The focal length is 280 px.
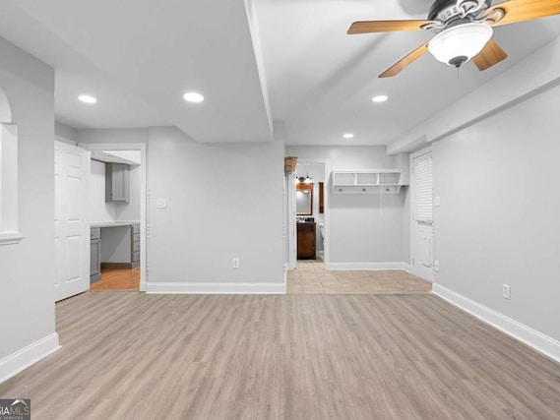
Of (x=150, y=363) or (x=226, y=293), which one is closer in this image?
(x=150, y=363)

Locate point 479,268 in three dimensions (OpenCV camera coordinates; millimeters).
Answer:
(2188, 636, 3013)

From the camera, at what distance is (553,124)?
2206mm

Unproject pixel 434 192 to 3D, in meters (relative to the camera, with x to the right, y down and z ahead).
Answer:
(2.18, -0.25, 3.89)

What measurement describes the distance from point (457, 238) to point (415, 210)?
1687mm

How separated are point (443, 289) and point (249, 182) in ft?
9.80

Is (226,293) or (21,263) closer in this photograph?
(21,263)

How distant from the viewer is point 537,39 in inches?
81.4

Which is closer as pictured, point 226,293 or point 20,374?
point 20,374

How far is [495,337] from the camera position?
2.50 m

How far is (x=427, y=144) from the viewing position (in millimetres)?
4536

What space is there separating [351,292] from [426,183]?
2.30 m

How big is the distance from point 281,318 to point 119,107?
3065 mm

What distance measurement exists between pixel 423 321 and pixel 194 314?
247cm

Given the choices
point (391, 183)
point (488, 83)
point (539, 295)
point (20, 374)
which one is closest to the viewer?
point (20, 374)

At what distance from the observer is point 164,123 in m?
3.86

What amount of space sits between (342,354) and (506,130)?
2613mm

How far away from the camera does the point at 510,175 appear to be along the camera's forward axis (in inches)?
103

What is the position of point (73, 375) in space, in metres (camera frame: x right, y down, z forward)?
(-1.45, 1.16, 1.95)

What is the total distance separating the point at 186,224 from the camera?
3.97 metres

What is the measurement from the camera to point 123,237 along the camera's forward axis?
5.63m

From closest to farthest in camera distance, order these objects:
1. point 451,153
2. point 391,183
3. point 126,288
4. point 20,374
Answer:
point 20,374, point 451,153, point 126,288, point 391,183

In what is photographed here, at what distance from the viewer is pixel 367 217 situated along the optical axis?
17.7ft
